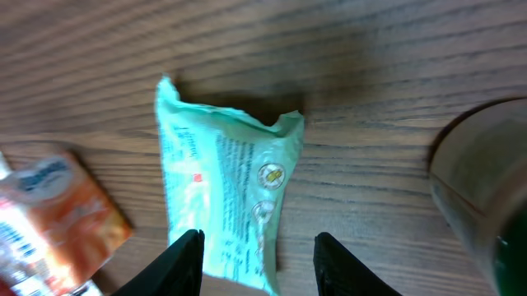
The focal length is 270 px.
Hey, is the green lid within 0.03 m of your fingertips right now?
no
